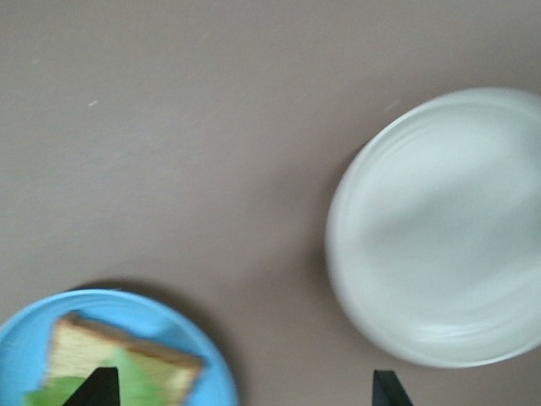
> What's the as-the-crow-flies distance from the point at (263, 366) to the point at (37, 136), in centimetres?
25
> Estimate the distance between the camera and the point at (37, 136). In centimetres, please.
32
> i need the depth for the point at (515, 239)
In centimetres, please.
31
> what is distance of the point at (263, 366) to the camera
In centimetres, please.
34
